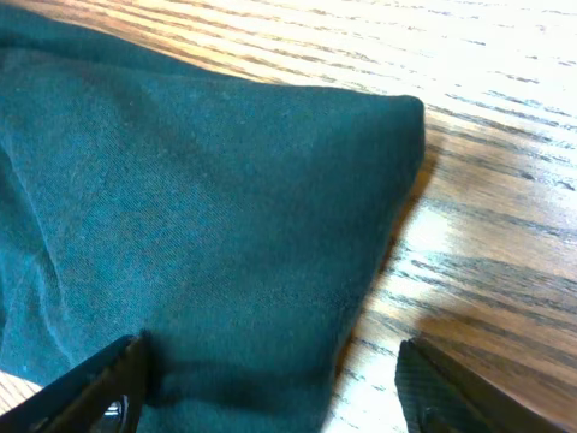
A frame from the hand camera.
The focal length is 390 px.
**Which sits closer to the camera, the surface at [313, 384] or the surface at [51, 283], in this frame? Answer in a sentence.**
The surface at [313, 384] is closer to the camera.

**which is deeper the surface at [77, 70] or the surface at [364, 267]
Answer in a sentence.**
I think the surface at [77, 70].

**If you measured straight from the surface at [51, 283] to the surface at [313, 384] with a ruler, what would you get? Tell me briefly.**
~9.0 cm

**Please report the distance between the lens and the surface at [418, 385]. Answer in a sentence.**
Its depth is about 8.7 cm.

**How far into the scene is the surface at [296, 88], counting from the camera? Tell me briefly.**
Roughly 10.7 cm from the viewpoint.

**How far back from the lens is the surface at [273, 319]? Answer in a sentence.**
The surface at [273, 319] sits about 10.0 cm away.

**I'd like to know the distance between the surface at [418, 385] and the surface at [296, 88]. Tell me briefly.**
Approximately 8.0 cm.

